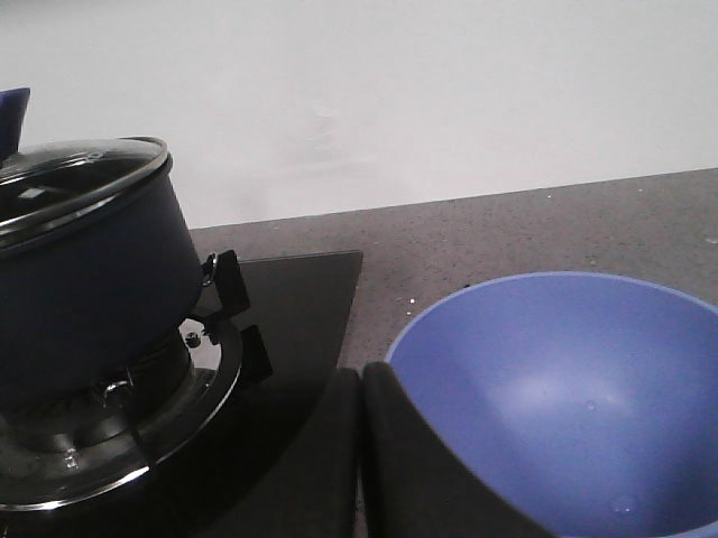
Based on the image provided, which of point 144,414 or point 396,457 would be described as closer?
point 396,457

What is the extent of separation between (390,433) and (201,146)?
1.723 feet

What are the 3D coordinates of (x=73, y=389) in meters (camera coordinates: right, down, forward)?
(-0.144, 0.066, 0.275)

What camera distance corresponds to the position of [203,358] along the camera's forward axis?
37.2 cm

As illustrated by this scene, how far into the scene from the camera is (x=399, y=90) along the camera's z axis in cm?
52.4

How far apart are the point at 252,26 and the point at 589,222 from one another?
0.347m

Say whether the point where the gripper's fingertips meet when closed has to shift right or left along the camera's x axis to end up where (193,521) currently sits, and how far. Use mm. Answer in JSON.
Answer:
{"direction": "left", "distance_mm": 82}

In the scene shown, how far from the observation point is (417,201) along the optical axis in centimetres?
57.8

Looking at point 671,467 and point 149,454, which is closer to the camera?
point 671,467

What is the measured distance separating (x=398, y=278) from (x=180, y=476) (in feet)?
0.729

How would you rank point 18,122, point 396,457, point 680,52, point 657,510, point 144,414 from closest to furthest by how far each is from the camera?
point 396,457, point 657,510, point 18,122, point 144,414, point 680,52

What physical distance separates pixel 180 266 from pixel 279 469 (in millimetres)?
253

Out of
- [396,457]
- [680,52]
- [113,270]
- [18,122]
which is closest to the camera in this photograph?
[396,457]

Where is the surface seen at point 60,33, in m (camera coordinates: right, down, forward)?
(-0.283, -0.209, 0.516)

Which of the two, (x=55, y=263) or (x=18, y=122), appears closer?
(x=55, y=263)

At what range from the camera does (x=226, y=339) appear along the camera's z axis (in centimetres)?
38.3

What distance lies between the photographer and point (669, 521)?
0.223m

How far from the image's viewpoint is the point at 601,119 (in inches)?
20.75

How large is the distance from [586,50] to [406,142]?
0.590 feet

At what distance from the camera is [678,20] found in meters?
0.483

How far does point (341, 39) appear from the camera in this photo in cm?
50.5

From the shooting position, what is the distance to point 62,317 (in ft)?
0.848

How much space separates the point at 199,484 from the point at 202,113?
37.4 cm

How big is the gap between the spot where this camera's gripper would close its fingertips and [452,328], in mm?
165

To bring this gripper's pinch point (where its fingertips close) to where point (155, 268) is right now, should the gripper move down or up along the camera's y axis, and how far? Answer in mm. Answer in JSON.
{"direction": "up", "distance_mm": 26}

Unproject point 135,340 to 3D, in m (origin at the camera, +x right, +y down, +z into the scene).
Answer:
(-0.117, 0.043, 0.283)

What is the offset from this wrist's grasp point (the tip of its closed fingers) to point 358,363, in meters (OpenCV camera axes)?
(-0.004, 0.038, 0.241)
